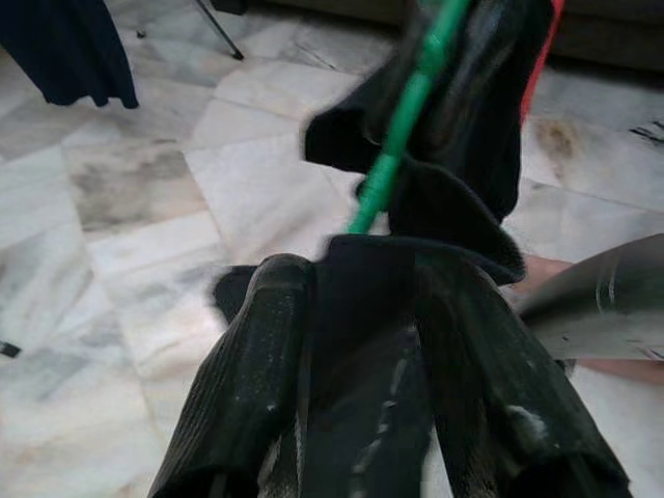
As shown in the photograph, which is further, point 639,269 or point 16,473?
point 16,473

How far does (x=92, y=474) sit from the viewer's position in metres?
0.792

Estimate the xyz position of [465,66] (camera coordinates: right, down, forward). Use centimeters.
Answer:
(3.5, -5.1, 11.7)

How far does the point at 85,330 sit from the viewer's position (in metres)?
0.931

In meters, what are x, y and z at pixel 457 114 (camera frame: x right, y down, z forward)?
(0.034, -0.038, 0.120)

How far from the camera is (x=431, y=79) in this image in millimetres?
111

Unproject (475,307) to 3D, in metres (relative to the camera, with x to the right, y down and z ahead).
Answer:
(0.023, 0.010, 0.070)

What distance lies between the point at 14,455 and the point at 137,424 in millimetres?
236

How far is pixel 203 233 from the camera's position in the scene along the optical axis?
3.461 feet

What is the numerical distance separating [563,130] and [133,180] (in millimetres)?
1232

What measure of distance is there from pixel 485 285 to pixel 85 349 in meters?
1.038

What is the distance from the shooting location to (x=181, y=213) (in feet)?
3.568

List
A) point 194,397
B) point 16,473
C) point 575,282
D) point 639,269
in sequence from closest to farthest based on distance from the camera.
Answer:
point 194,397
point 639,269
point 575,282
point 16,473

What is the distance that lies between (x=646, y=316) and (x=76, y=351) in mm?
1015

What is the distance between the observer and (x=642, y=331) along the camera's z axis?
308 mm

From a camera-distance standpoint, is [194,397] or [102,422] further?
[102,422]

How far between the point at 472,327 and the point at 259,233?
1.016 m

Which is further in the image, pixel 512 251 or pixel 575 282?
pixel 575 282

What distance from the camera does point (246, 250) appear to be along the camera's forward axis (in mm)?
1032

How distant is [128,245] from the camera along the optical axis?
103.8cm

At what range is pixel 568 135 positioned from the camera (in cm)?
121.0

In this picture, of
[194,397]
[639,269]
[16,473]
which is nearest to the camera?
[194,397]

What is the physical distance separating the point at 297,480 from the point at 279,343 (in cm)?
2.1
